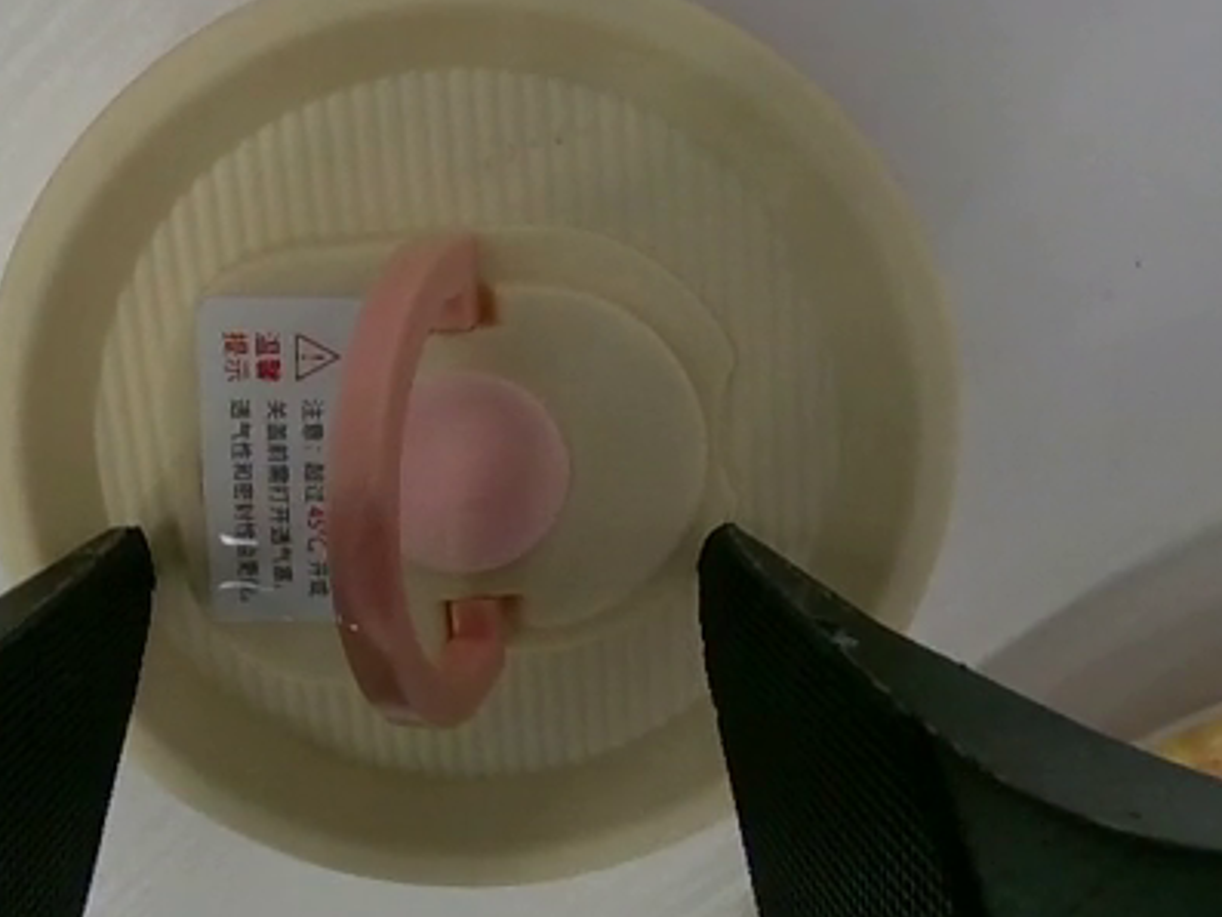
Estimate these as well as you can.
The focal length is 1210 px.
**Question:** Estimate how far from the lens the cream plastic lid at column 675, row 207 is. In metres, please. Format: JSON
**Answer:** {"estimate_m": 0.132}

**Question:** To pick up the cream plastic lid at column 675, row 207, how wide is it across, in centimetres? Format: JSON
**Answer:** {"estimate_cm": 10.8}

